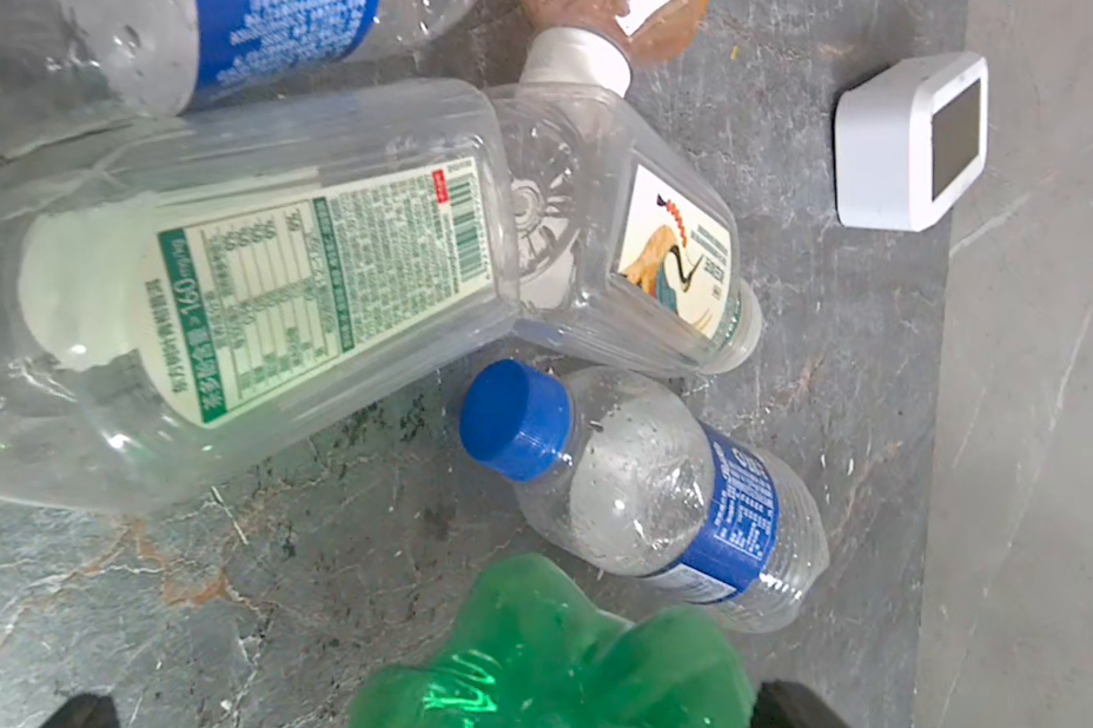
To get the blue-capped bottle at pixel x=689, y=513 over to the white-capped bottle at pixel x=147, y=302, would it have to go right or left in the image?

Left

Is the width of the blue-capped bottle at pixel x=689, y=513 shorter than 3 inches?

Yes

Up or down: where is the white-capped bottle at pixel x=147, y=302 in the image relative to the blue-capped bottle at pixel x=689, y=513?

Up

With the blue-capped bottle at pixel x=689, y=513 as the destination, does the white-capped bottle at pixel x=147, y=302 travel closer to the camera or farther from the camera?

Farther

